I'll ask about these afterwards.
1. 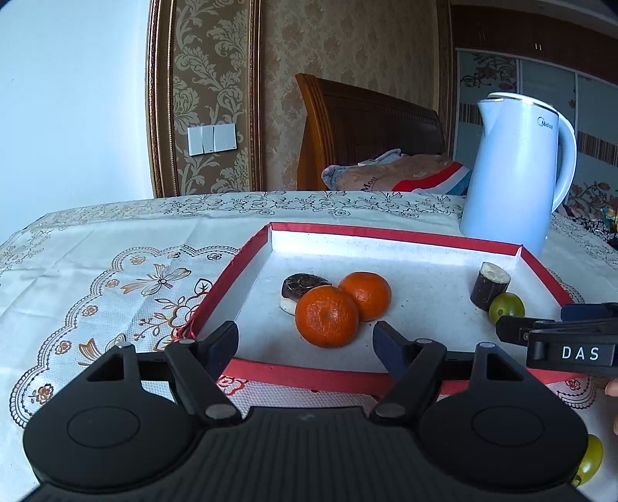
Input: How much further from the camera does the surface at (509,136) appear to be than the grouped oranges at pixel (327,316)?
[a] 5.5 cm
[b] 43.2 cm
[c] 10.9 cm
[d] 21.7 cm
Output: c
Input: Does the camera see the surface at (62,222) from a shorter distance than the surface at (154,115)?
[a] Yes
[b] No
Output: a
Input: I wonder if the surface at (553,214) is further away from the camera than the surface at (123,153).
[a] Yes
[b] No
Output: b
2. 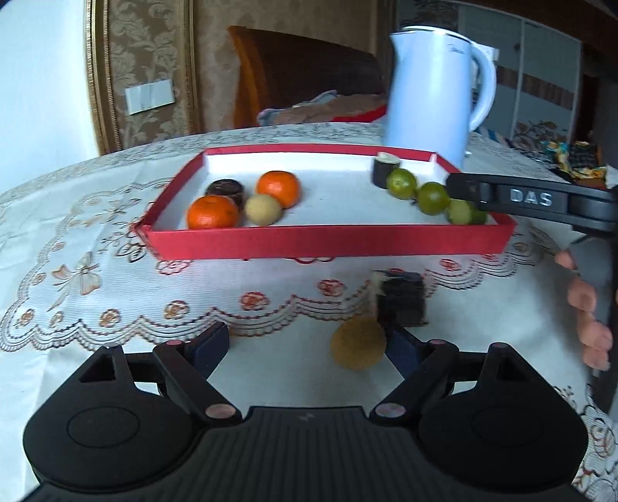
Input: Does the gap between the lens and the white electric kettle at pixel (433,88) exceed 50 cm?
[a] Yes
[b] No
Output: b
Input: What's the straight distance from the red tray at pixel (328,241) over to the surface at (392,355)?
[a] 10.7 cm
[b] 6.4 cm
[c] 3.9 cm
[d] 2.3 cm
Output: a
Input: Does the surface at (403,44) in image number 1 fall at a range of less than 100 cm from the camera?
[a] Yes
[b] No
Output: b
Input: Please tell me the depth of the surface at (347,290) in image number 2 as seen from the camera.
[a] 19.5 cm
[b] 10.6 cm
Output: a
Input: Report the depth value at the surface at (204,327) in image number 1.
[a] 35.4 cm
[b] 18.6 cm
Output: b
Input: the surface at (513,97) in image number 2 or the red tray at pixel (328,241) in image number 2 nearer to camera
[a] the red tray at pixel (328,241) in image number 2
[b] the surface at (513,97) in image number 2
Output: a
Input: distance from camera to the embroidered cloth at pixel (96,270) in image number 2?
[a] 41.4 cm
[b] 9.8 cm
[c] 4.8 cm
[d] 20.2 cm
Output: d
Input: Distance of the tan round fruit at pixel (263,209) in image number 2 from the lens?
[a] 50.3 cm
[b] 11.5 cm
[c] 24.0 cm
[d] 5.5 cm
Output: c
